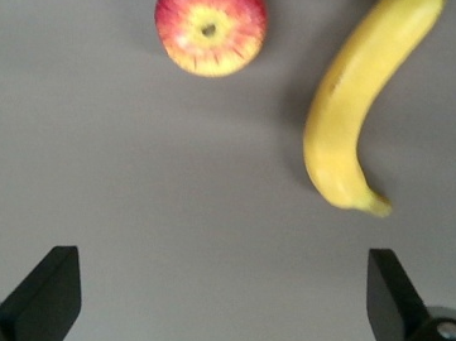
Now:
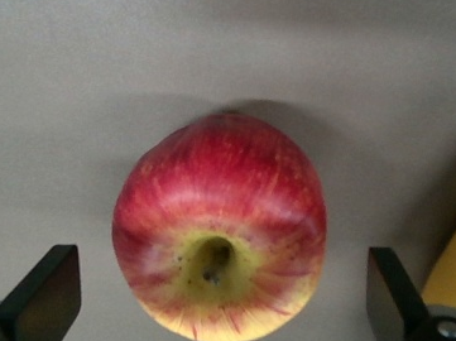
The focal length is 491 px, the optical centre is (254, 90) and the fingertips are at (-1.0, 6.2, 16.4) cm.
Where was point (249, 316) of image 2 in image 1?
[224, 54]
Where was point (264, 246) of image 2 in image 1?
[234, 17]
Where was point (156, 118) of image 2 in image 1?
out of view
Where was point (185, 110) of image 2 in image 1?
out of view
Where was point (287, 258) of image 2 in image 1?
[245, 24]
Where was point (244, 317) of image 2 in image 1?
[221, 55]
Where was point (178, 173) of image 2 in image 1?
out of view
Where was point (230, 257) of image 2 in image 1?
[215, 28]
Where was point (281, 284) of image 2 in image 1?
[241, 38]
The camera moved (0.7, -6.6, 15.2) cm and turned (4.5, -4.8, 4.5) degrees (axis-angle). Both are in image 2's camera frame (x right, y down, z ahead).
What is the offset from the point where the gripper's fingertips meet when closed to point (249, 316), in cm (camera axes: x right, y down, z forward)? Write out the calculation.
Match in image 1: (224, 54)
Lens distortion: small
With the camera's turn undone = (224, 54) rotated by (-4.5, 4.8, -4.5) degrees = (264, 93)
Disparity in y = 93 - 316 = -223 px
Pixels from centre = 93 - 90 = 3 px
Depth = (focal length · move down - pixels from centre · move ahead) / disparity = (491 · (-6.6) - 3 · 15.2) / (-223) = (-3240.6 - 45.6) / (-223) = -3286.2 / (-223) = 14.7 cm
Right of the camera = (x - centre x) · depth / focal length = (249 - 254) · 14.7 / 491 = -0.1 cm
Down from the camera = (y - centre y) · depth / focal length = (316 - 90) · 14.7 / 491 = 6.8 cm
From the fingertips = (right, down, depth) - fingertips = (-0.1, 6.8, 14.7) - (-1.0, 6.2, 16.4) = (0.9, 0.6, -1.7) cm
Between the fingers? yes
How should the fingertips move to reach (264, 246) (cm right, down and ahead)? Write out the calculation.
Match in image 1: (234, 17)
Lens distortion: small
With the camera's turn undone = (234, 17) rotated by (-4.5, 4.8, -4.5) degrees = (271, 56)
Disparity in y = 56 - 246 = -190 px
Pixels from centre = 56 - 90 = -34 px
Depth = (focal length · move down - pixels from centre · move ahead) / disparity = (491 · (-6.6) - (-34) · 15.2) / (-190) = (-3240.6 - (-516.8)) / (-190) = -2723.8 / (-190) = 14.3 cm
Right of the camera = (x - centre x) · depth / focal length = (264 - 254) · 14.3 / 491 = 0.3 cm
Down from the camera = (y - centre y) · depth / focal length = (246 - 90) · 14.3 / 491 = 4.5 cm
From the fingertips = (right, down, depth) - fingertips = (0.3, 4.5, 14.3) - (-1.0, 6.2, 16.4) = (1.3, -1.7, -2.1) cm
Between the fingers? maybe
